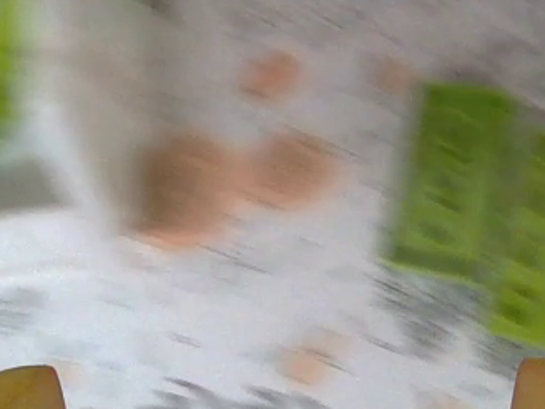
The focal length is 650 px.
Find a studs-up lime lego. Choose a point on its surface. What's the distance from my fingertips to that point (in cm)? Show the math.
Where the fingertips would meet: at (288, 396), depth ≈ 9.3 cm
Studs-up lime lego: at (451, 208), depth ≈ 20.5 cm
Ahead = object depth - fingertip depth = 20.5 - 9.3 = 11.2 cm
Right of the fingertips ≈ 5.3 cm
Down from the fingertips ≈ -1.7 cm
Total distance = sqrt(ahead^2 + right^2 + down^2) = sqrt(11.2^2 + 5.3^2 + (-1.7)^2) = 12.5 cm
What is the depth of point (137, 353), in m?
0.230
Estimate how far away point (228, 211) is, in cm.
23.8
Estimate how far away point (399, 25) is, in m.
0.244
